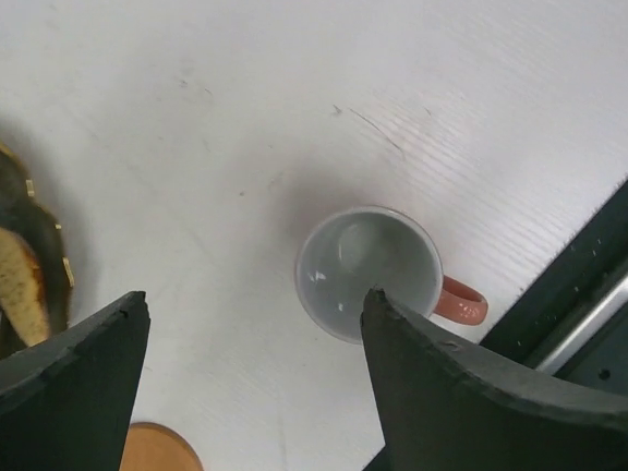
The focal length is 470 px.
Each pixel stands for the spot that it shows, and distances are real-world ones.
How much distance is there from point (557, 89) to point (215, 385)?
29.1cm

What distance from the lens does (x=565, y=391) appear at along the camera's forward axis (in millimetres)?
77

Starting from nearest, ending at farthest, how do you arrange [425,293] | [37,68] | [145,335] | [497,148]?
1. [145,335]
2. [425,293]
3. [497,148]
4. [37,68]

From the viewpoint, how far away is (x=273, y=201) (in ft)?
1.04

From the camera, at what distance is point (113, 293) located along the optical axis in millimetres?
342

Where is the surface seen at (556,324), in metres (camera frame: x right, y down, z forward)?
(0.148, 0.055, 0.307)

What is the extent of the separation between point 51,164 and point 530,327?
35.1cm

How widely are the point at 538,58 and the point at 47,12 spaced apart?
0.33 meters

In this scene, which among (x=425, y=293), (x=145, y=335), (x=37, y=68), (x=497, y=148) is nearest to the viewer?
(x=145, y=335)

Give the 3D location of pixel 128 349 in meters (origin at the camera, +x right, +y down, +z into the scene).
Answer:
(-0.050, 0.031, 0.120)

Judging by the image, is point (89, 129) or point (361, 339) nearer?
point (361, 339)

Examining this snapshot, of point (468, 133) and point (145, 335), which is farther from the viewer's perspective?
point (468, 133)

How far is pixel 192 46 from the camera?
1.017 ft

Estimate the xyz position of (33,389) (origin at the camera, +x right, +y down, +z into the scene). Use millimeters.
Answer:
(-45, 25, 70)

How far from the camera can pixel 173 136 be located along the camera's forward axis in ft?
1.05

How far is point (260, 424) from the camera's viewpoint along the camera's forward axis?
1.112 ft

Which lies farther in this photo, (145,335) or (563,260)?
(563,260)

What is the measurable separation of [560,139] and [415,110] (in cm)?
8.3

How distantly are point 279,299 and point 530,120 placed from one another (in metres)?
0.19

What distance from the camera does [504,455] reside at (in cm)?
6.7

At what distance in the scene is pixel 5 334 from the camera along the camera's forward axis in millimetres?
328

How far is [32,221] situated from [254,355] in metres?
0.18

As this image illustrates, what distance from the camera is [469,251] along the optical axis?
0.30 meters
